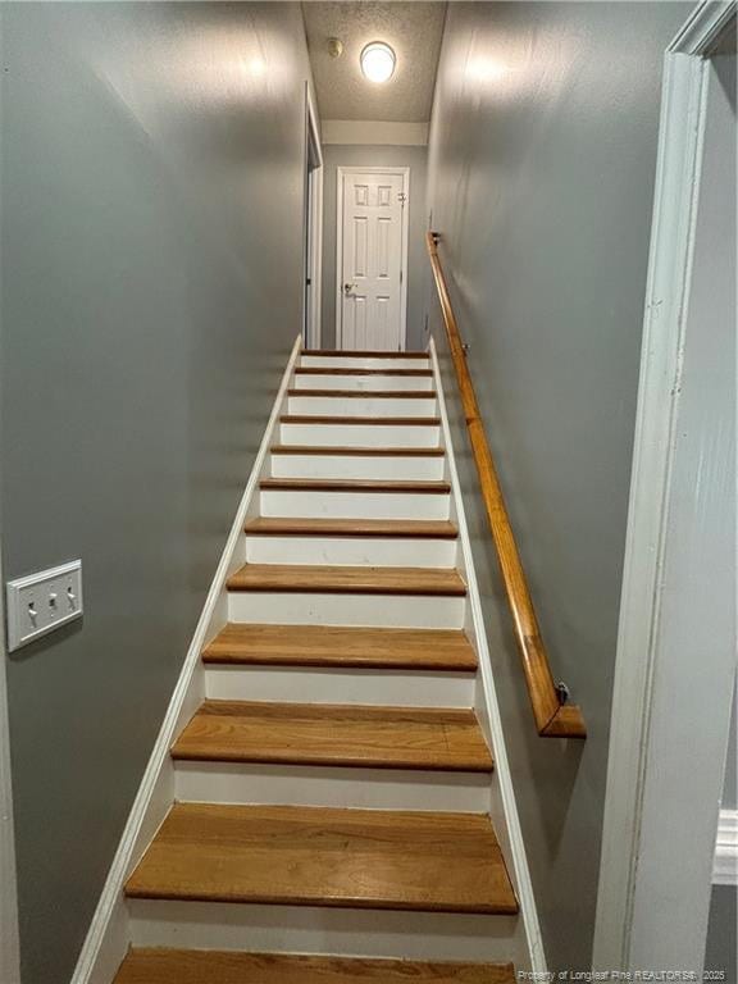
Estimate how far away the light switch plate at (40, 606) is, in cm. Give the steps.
Endpoints: (79, 559), (10, 654)
Physical size ≈ 20.8 cm
Size in pixels = √((79 - 10)² + (654 - 559)²) = 117 px
Focal length ≈ 480 px
Depth = focal length × physical size / size in pixels = 480 × 20.8 / 117 = 85.3 cm
